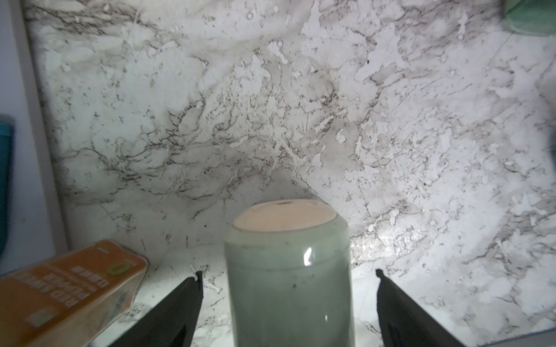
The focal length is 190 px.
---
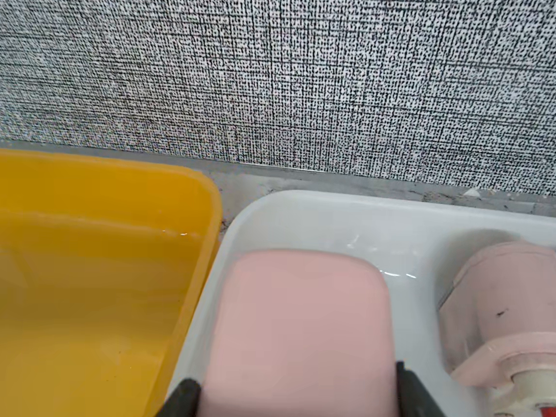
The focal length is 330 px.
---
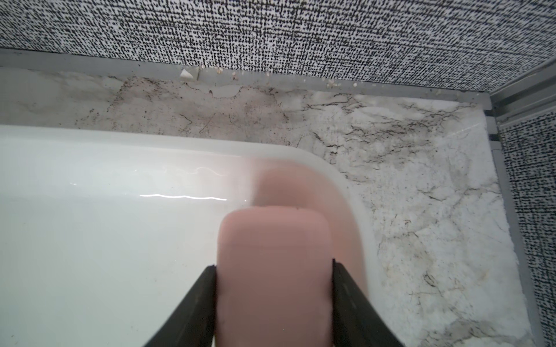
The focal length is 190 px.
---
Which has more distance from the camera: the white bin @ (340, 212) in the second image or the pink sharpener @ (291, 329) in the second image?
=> the white bin
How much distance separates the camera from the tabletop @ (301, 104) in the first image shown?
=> ~14.9 cm
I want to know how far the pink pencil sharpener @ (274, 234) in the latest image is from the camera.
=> ~8.0 cm
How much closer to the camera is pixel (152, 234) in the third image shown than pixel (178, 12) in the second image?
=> 16.5 cm
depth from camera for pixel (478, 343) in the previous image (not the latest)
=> ~18.5 cm
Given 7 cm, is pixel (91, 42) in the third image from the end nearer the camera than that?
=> no
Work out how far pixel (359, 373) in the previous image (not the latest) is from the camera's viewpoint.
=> ~8.4 cm
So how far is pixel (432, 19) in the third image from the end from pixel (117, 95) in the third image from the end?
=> ~24.6 cm
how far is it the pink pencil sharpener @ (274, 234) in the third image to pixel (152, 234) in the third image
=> ~12.1 cm
